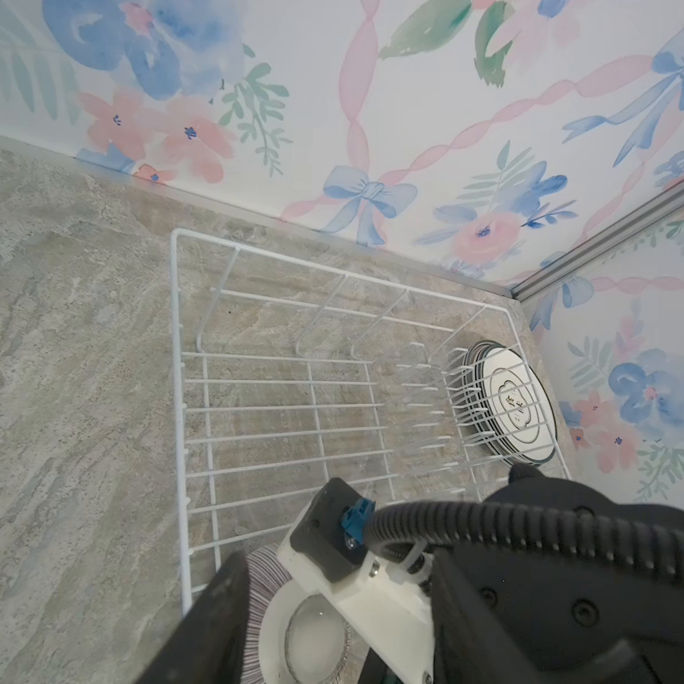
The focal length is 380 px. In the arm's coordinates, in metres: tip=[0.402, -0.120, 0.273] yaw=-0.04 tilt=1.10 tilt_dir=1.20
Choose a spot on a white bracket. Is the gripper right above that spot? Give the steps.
White bracket: pixel (339, 590)
Spot straight below the gripper: (144, 591)
Offset right in the image ≈ 0.051 m
Offset up in the image ≈ -0.002 m
Image right, in the arm's axes = (cos(yaw), sin(yaw)) = (cos(-0.04), sin(-0.04)) = (0.999, -0.040)
Image up, in the arm's axes = (-sin(yaw), cos(yaw)) = (0.040, 0.999)
Move = offset right × image right + offset up × image up = 0.051 × (0.999, -0.040) + (-0.002) × (0.040, 0.999) = (0.051, -0.004) m
Goal = tip + move = (0.402, -0.120) + (0.051, -0.004) = (0.453, -0.124) m
Distance to move = √(0.051² + (-0.004)²) = 0.051 m
Lined up (within 0.02 m)? 0.051 ≥ 0.02, so no
